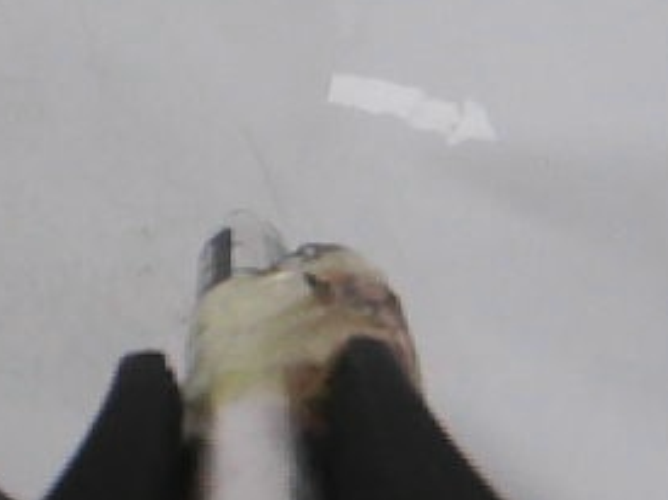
Where along the depth axis is the surface at (392, 370), counting from the camera? (Unit: metres) -> It's about 0.107 m away.
Distance of the marker at pixel (251, 491) from the lens? (Unit: metres) -> I'd say 0.095 m.
Tell me the distance from the viewpoint to the surface at (659, 81). (Unit: metres) -> It's roughly 0.252 m from the lens.
